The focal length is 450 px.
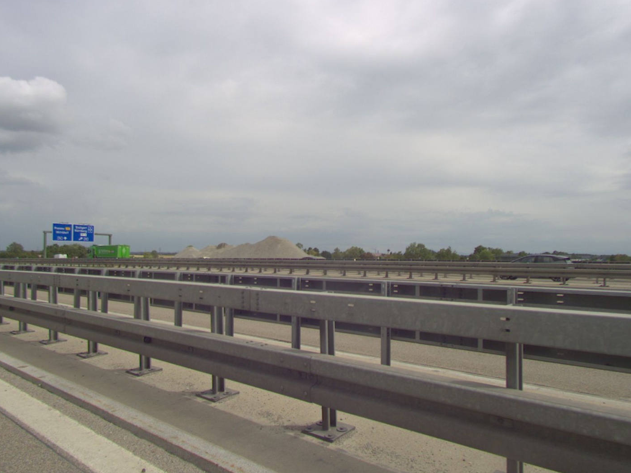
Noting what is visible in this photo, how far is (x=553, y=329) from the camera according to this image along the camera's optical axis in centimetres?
874

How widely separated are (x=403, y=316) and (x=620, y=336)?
13.6ft

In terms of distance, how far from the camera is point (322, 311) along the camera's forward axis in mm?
11462

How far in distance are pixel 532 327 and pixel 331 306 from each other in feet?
17.4

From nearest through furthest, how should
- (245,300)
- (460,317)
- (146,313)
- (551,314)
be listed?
(551,314) < (460,317) < (146,313) < (245,300)

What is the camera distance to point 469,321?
9.73 metres

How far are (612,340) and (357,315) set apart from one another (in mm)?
5006

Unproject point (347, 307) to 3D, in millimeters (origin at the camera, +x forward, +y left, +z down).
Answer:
(12648, -873, 1939)

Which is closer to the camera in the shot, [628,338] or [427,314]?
[628,338]

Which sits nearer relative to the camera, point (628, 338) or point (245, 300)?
point (628, 338)

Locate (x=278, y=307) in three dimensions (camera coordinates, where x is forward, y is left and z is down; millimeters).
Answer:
(12536, 1045, 1940)

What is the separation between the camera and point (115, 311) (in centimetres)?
1190

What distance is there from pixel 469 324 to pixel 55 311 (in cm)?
968

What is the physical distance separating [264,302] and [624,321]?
12005mm

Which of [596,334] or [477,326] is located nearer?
[596,334]

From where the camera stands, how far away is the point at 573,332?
8.55 metres

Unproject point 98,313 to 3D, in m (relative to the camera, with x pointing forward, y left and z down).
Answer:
(10.66, 5.32, 1.85)

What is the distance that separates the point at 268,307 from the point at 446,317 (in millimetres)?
4817

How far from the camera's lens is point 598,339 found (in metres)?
7.62

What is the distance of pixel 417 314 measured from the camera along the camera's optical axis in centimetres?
1096

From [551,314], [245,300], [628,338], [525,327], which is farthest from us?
[245,300]

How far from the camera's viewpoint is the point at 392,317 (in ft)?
34.6

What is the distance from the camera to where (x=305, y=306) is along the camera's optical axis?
1271 centimetres
